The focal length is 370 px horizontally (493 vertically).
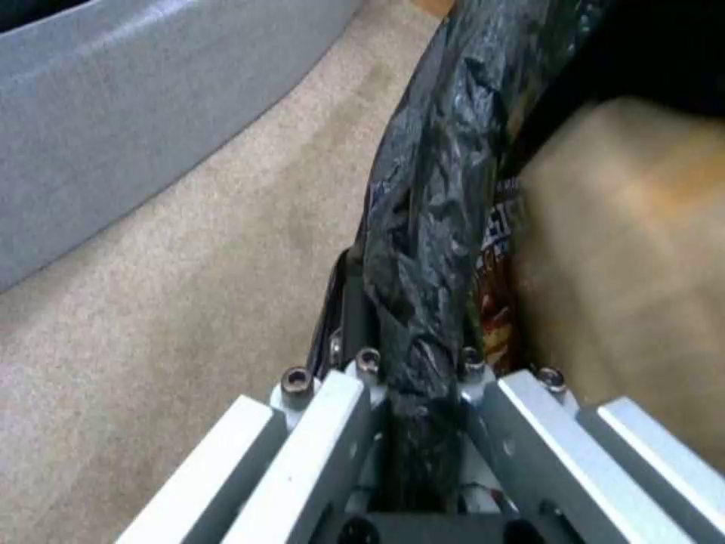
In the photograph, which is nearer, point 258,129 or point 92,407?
point 92,407

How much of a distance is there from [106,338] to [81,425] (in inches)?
2.90

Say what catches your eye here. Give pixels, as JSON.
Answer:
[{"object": "brown candy wrapper", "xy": [498, 302]}]

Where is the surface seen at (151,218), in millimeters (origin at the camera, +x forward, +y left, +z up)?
(492, 282, 54)

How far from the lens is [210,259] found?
0.482m

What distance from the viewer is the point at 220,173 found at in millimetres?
541

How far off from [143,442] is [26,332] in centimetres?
17.1

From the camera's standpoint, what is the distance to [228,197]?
52.6 cm

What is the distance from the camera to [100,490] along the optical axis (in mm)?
361

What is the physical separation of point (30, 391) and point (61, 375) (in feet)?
0.092

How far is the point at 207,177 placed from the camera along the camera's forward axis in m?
0.533

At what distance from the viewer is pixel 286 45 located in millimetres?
559

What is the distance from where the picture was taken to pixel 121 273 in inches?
17.90

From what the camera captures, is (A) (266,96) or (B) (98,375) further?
(A) (266,96)

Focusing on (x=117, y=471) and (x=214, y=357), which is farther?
(x=214, y=357)

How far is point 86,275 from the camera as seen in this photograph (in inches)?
17.55

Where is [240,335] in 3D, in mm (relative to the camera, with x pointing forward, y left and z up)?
(447, 147, -57)

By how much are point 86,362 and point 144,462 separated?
0.114 m
